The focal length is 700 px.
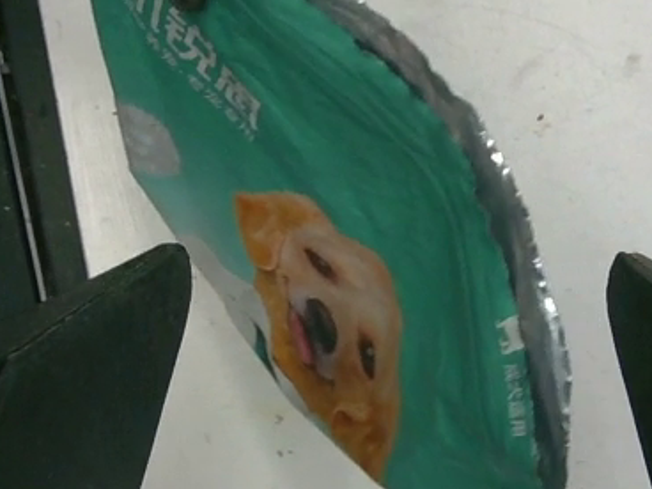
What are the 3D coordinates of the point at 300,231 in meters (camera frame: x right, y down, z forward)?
(-0.007, -0.004, 0.218)

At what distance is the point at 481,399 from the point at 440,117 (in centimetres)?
7.4

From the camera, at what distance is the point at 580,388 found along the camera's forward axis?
1.707 feet

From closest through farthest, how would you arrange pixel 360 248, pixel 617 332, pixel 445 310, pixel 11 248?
pixel 617 332 < pixel 445 310 < pixel 360 248 < pixel 11 248

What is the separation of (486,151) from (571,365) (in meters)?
0.41

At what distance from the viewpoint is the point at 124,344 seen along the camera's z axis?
12.3 centimetres

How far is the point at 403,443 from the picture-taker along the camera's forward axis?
22.8cm

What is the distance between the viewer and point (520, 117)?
20.78 inches

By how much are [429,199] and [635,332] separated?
65mm

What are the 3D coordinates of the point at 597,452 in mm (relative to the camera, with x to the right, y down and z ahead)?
(205, 157, 518)

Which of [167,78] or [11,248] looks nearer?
[167,78]

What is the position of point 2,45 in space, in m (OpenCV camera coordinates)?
(-0.230, -0.144, 0.517)

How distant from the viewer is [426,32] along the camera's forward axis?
20.79 inches

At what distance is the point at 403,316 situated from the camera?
0.20 metres

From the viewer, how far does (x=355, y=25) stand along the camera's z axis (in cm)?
16.2

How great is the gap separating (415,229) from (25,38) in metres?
0.43

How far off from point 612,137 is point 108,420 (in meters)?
0.50

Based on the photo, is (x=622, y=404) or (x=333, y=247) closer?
(x=333, y=247)

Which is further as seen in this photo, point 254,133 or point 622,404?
point 622,404

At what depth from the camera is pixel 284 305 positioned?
24.7 cm

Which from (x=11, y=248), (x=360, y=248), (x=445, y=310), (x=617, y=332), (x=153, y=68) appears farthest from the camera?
(x=11, y=248)

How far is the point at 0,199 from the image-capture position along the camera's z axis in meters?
0.51
